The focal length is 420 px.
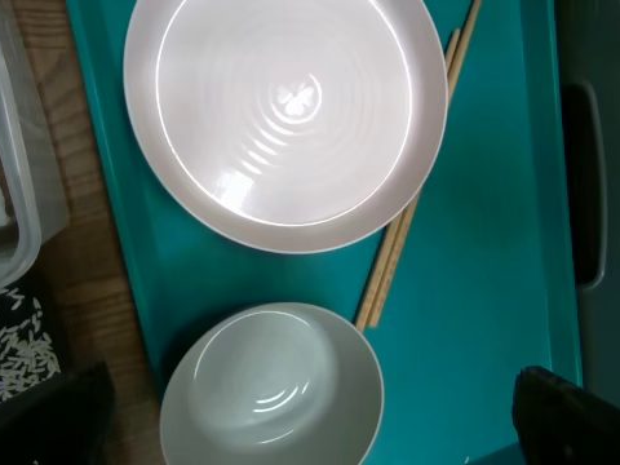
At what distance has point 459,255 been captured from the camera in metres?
0.30

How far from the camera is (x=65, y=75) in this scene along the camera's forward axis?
22.3 centimetres

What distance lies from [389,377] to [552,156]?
0.20 metres

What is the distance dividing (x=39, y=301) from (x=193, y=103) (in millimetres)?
136

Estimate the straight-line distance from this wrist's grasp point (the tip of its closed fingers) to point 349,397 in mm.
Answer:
181

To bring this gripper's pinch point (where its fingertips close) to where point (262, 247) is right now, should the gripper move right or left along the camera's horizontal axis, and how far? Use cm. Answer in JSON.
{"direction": "left", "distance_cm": 2.7}

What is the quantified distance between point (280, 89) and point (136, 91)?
0.08 m

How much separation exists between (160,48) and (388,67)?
13.7cm

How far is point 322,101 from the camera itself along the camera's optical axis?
0.26 metres

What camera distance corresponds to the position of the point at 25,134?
189 millimetres

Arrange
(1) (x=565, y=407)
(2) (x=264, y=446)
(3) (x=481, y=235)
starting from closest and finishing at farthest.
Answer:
(1) (x=565, y=407)
(2) (x=264, y=446)
(3) (x=481, y=235)

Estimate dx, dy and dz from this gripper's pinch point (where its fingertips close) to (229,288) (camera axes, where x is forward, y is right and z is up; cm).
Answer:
(16.1, -4.9, 0.0)

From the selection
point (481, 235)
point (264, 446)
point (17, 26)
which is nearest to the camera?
point (17, 26)

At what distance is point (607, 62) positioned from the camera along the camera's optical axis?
0.906 feet

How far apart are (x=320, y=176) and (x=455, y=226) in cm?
10.8

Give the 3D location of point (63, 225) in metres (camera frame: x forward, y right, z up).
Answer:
(0.221, -0.129, 0.004)

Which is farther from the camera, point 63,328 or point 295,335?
point 295,335

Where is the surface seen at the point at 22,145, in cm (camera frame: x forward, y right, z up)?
(14.1, -9.6, 2.9)

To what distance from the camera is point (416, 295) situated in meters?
0.29

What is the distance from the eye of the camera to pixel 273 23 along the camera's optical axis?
246 millimetres

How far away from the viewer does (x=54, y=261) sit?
23.0cm

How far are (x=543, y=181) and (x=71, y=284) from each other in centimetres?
32.7

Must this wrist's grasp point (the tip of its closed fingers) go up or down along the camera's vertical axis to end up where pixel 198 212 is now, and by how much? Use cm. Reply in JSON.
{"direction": "up", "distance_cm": 4.5}

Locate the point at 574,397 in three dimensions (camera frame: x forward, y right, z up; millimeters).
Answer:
(75, 48, -30)

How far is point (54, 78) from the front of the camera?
0.727ft

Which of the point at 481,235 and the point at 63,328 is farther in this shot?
the point at 481,235
